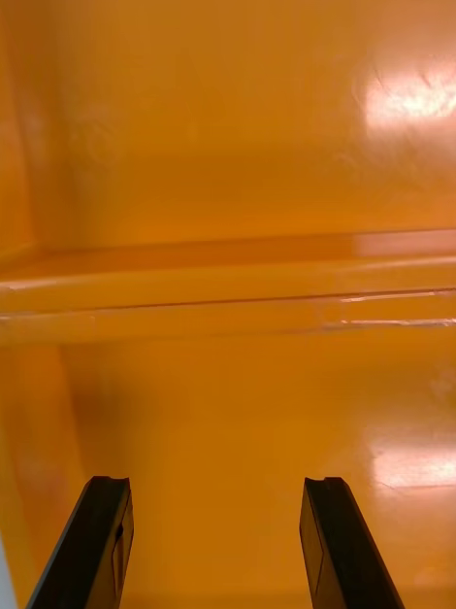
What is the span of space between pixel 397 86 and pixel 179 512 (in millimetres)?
296

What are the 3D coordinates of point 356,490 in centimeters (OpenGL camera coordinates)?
(8.8, -12.8, -26.5)

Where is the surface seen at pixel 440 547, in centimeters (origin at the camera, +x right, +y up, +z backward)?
(15.3, -17.5, -27.7)

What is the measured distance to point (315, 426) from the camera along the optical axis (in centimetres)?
25.2

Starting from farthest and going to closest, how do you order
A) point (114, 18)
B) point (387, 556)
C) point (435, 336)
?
point (387, 556) → point (435, 336) → point (114, 18)

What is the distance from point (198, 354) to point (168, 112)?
13.9 cm

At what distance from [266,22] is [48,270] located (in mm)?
165

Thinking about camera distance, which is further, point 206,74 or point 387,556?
point 387,556

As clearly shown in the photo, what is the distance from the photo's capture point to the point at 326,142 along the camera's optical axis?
0.209 meters

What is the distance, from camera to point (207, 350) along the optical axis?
0.238 metres

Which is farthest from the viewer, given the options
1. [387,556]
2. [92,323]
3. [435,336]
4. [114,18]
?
[387,556]

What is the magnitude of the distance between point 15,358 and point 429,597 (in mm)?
336

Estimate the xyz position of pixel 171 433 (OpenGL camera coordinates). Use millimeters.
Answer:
(-37, -85, -252)

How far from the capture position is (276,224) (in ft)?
0.721

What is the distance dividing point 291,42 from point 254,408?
210 mm

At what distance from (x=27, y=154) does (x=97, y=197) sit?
0.145 ft

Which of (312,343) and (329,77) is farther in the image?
(312,343)

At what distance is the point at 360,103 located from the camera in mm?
204

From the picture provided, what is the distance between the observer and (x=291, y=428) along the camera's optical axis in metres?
0.252

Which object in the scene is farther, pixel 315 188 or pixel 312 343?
pixel 312 343

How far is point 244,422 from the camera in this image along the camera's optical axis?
0.251 meters

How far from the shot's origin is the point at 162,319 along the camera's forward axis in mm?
167

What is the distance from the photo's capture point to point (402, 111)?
205 mm
